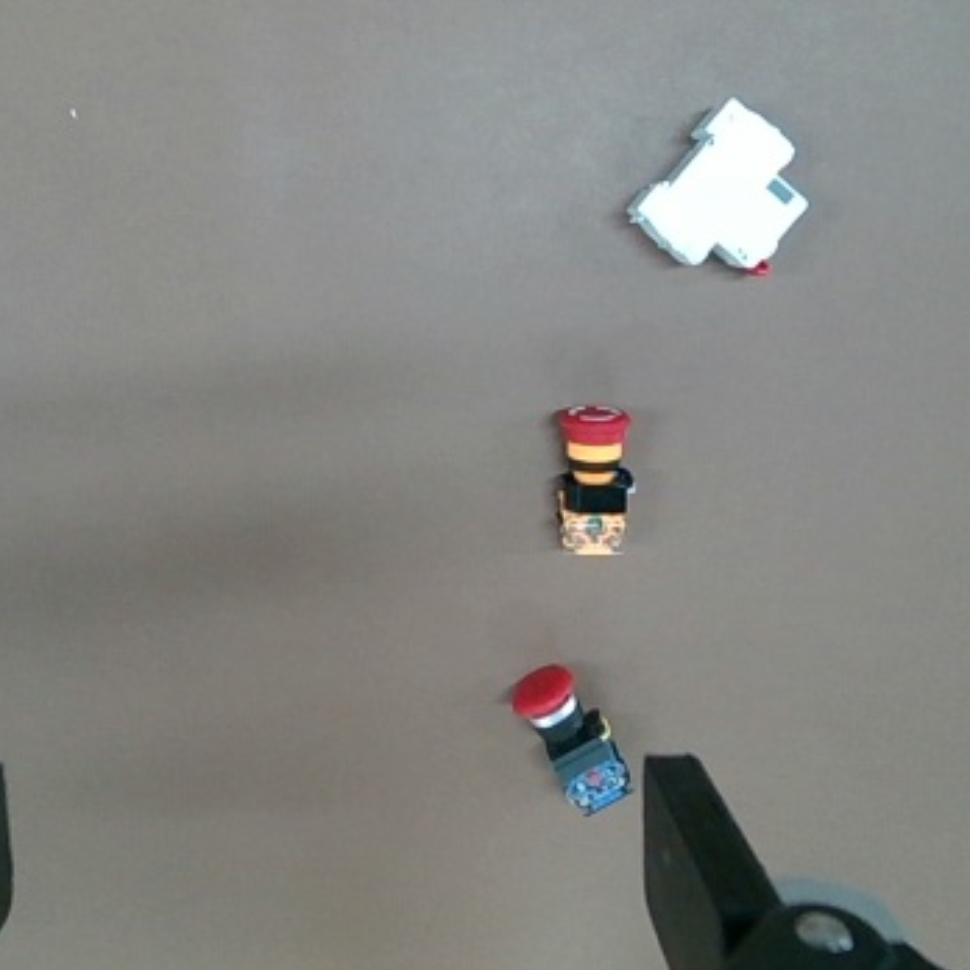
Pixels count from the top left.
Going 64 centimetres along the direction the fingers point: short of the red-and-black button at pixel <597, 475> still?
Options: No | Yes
No
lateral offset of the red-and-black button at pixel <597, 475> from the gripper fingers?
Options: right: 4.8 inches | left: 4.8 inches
right: 4.8 inches
